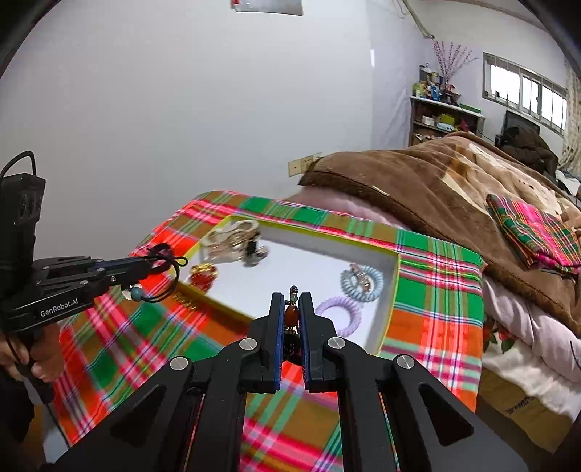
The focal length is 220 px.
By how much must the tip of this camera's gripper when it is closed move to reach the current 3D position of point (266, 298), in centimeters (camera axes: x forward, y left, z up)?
(14.2, 2.9, -3.2)

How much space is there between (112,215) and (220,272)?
2.508ft

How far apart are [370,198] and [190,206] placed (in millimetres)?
396

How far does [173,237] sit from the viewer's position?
39.1cm

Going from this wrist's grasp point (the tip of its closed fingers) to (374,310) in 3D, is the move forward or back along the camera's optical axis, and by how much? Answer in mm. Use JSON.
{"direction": "forward", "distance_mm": 111}

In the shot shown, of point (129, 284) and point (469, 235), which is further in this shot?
point (469, 235)

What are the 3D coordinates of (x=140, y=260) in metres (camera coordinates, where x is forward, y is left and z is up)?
(0.166, 0.131, -0.015)

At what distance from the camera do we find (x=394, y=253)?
0.266 meters

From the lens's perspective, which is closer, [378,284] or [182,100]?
[378,284]

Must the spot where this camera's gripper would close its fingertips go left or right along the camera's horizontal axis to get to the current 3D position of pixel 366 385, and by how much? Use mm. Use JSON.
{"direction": "right", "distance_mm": 21}

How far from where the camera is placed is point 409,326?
0.712ft

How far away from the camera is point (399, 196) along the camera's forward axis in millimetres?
418

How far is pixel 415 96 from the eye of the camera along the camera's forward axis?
1.531m

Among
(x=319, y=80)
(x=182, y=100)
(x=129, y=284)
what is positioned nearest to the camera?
(x=129, y=284)

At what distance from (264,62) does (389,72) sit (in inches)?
45.09

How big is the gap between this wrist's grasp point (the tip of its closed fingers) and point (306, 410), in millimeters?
125

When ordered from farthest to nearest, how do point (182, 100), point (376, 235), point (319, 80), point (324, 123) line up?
point (324, 123)
point (319, 80)
point (182, 100)
point (376, 235)

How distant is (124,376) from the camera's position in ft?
0.604

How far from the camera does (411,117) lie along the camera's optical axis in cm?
169.8

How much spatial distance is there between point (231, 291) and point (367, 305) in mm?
174

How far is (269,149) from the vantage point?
3.483ft

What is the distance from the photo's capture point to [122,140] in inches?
23.85

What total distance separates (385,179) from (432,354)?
0.380 meters

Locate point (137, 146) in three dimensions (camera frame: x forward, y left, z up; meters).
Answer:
(0.660, 0.589, 0.379)

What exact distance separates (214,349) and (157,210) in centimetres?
84.3

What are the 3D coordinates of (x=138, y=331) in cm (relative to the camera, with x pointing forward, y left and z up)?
(23.9, 20.7, -12.1)
